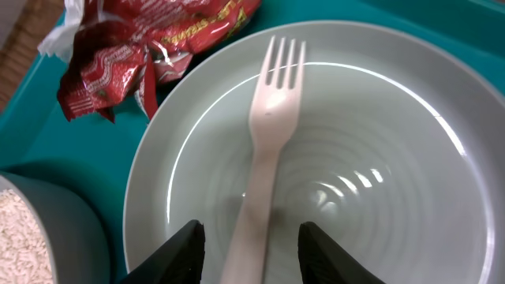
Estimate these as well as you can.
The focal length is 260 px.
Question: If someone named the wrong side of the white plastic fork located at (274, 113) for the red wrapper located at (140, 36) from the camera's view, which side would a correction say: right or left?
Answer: left

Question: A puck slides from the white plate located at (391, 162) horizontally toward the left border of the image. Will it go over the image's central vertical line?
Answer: yes

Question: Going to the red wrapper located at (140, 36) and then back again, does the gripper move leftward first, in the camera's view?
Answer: yes

